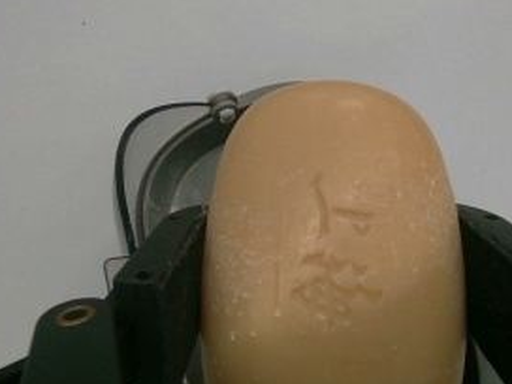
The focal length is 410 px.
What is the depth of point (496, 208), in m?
0.174
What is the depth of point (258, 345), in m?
0.072
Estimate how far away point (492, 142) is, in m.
0.187
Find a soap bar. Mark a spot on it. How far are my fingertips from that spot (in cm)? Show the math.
Where the fingertips would meet: at (319, 238), depth ≈ 11.4 cm
Soap bar: at (332, 287), depth ≈ 7.3 cm
Forward = object depth - fingertip depth = 7.3 - 11.4 = -4.1 cm
Right of the fingertips ≈ -0.1 cm
Down from the fingertips ≈ 0.6 cm
Straight-line distance = √(forward² + right² + down²) = √((-4.1)² + (-0.1)² + 0.6²) = 4.1 cm
